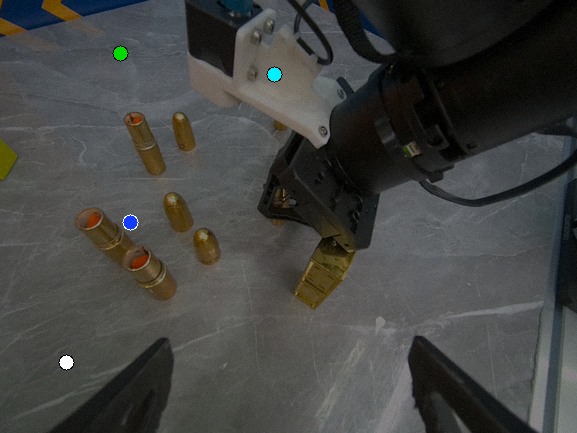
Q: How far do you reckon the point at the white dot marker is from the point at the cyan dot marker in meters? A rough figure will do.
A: around 0.22 meters
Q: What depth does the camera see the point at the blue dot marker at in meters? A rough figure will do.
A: around 0.23 meters
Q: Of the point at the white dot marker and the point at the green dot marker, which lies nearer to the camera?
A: the point at the white dot marker
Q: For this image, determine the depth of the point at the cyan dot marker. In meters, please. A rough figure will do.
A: around 0.13 meters
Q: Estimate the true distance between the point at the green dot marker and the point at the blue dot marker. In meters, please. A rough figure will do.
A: around 0.27 meters
